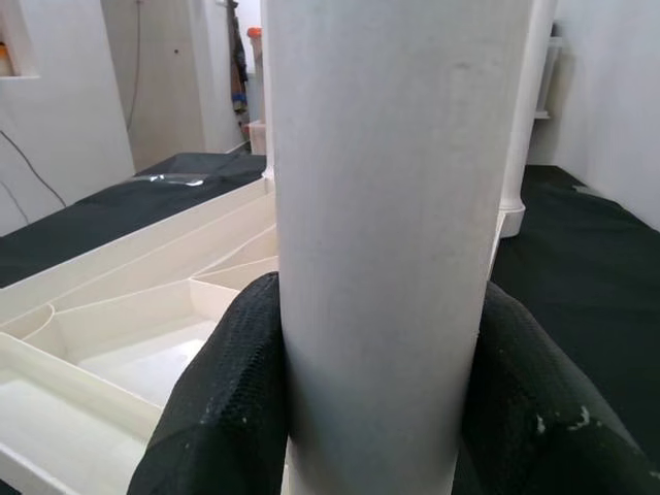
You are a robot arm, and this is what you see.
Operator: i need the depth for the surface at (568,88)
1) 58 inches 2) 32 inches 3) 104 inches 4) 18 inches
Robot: 2) 32 inches
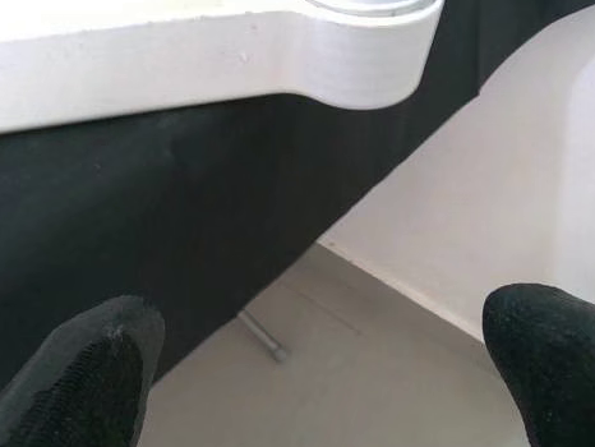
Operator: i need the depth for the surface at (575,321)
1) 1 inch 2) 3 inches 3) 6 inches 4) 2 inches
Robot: 2) 3 inches
